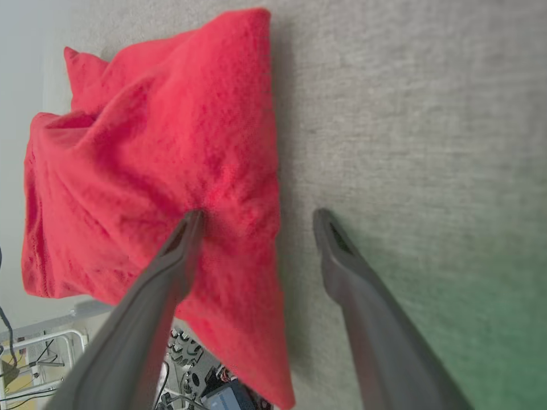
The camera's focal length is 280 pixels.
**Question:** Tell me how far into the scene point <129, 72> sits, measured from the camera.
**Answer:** 15.6 cm

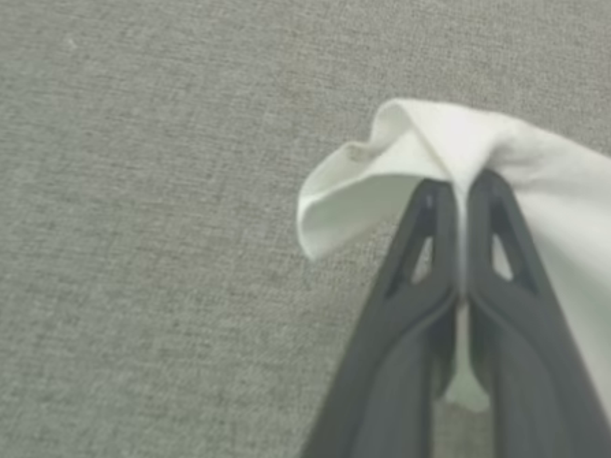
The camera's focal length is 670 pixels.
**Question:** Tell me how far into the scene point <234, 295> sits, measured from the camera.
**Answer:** 17.9 cm

